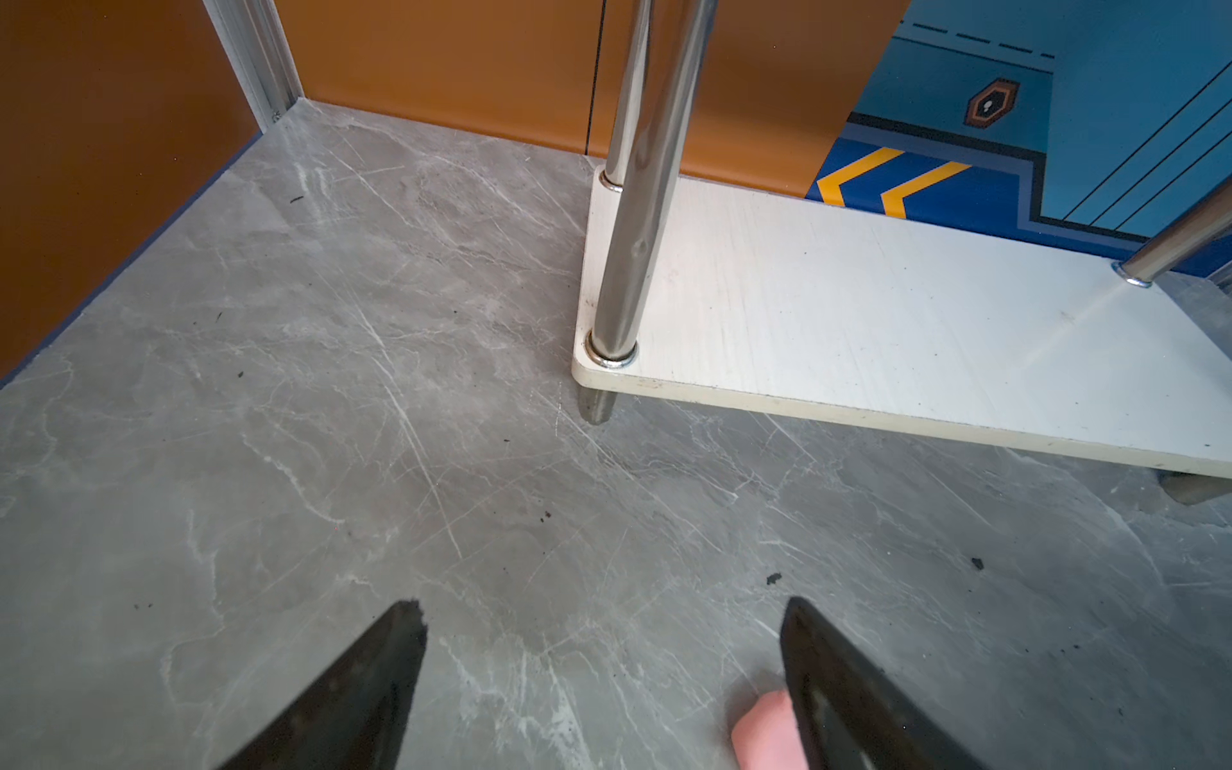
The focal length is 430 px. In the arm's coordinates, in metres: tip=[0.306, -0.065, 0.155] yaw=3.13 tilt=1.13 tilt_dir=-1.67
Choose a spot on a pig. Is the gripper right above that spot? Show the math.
Pig: at (765, 729)
Spot straight below the gripper: (545, 684)
Gap right in the picture ≈ 0.096 m
Gap up in the picture ≈ -0.018 m
Picture right, in the arm's axes = (cos(yaw), sin(yaw)) = (cos(3.13), sin(3.13)) = (-1.000, 0.012)
Picture up, in the arm's axes = (-sin(yaw), cos(yaw)) = (-0.012, -1.000)
Move = gap right × picture right + gap up × picture up = 0.096 × (-1.000, 0.012) + (-0.018) × (-0.012, -1.000) = (-0.096, 0.019) m
New position = tip + move = (0.306, -0.065) + (-0.096, 0.019) = (0.210, -0.046) m
Distance to move = √((-0.096)² + 0.019²) = 0.098 m
Lined up (within 0.02 m)? 0.098 ≥ 0.02, so no
